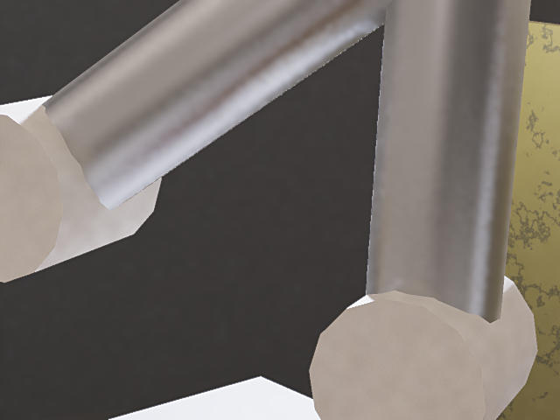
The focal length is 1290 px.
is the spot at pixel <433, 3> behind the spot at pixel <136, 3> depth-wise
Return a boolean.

false

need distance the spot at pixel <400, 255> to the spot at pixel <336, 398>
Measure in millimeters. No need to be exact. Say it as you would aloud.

eighty-eight millimetres

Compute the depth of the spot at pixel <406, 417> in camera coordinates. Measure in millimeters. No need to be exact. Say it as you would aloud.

six hundred ninety-eight millimetres

